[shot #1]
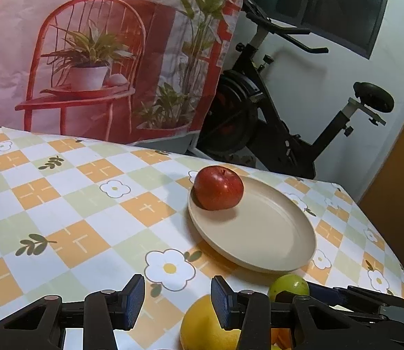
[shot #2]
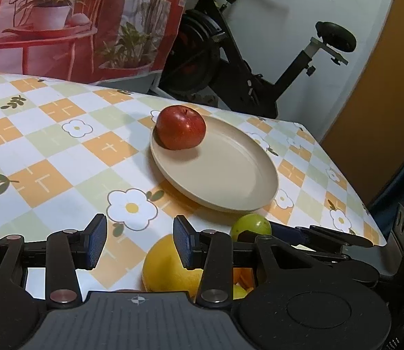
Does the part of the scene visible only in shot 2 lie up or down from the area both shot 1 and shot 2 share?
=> down
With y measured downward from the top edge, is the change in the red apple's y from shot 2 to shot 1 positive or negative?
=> positive
